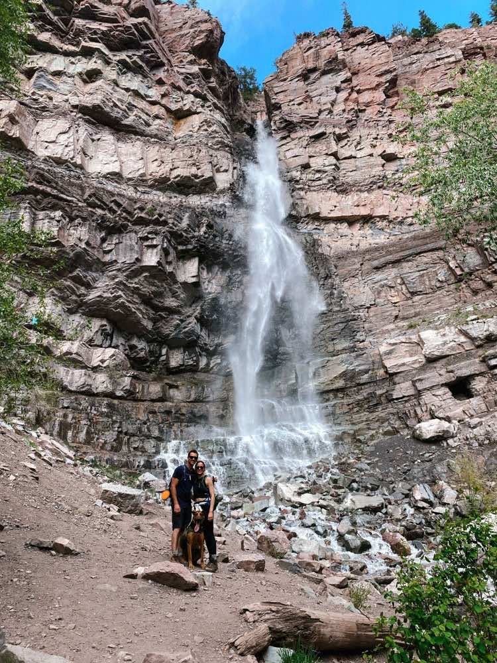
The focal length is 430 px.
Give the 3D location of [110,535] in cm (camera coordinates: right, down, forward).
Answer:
(-236, 348, 739)

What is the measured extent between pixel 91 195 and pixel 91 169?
3932 mm

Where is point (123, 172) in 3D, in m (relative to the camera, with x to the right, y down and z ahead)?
(-7.66, -9.77, 26.53)

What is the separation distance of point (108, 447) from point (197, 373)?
6.95 metres

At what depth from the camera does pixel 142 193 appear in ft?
85.1

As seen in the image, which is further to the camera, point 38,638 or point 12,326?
point 12,326

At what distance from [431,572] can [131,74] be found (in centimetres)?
3502

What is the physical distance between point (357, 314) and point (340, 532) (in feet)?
50.0

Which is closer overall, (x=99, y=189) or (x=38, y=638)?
(x=38, y=638)

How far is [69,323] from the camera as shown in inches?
763

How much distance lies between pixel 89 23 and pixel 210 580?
120ft

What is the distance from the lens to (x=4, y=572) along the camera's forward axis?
4.91m

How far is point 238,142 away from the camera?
35406 millimetres

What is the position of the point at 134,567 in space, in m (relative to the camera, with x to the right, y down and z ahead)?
(-1.62, 3.35, 6.15)

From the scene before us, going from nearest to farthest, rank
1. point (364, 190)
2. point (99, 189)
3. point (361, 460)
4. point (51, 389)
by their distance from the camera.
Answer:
point (51, 389)
point (361, 460)
point (99, 189)
point (364, 190)

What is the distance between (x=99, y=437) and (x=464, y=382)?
15.3 meters

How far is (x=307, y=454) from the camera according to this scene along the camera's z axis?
18.0 meters

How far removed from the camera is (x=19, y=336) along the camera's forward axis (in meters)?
6.19

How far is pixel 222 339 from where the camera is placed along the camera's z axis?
2400 cm

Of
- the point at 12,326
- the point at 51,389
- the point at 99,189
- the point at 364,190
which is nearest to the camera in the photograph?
the point at 12,326

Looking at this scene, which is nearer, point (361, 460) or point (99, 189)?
point (361, 460)

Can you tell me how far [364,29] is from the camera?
134 ft

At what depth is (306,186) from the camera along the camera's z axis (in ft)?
104
